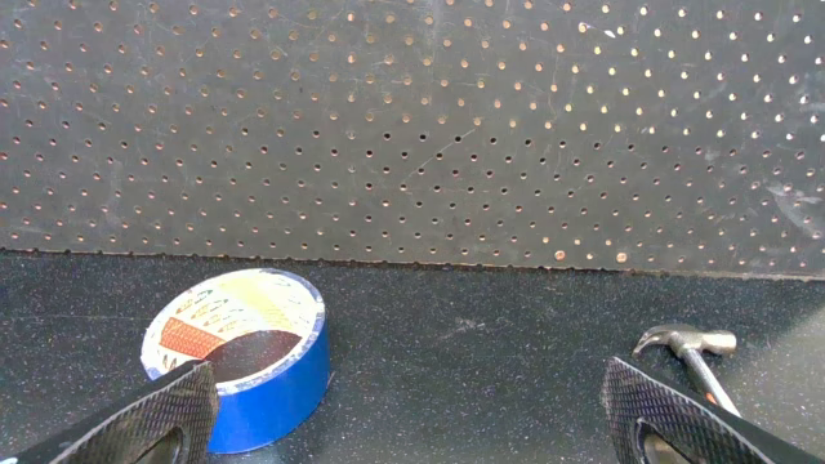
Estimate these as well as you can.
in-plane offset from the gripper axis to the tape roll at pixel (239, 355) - left by 11.0 cm, then down by 11.8 cm
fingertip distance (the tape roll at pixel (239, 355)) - 20.3 cm
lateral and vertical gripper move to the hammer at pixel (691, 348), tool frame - right by 17.6 cm, then down by 11.5 cm
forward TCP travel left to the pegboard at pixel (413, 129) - 22.8 cm
